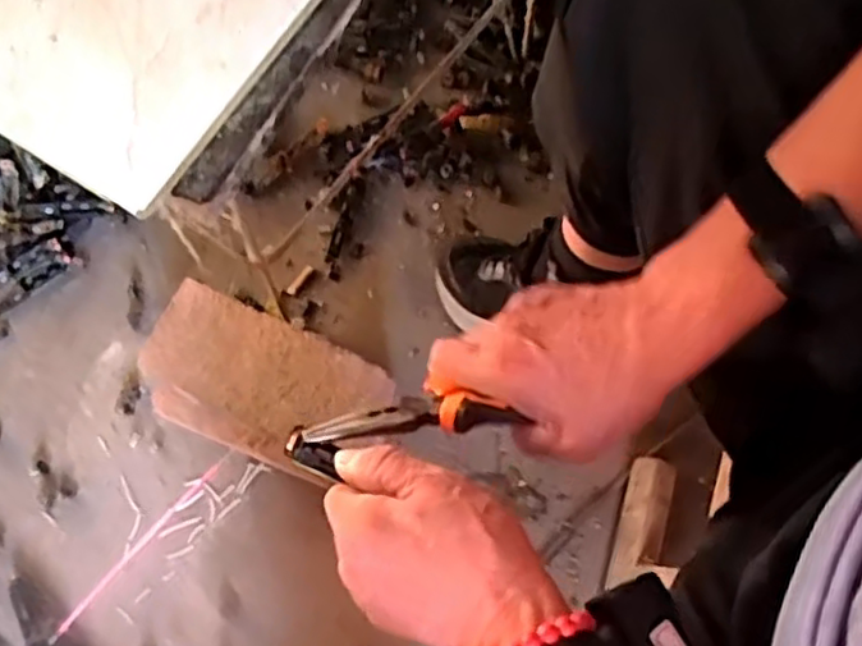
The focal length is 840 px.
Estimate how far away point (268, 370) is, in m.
0.766
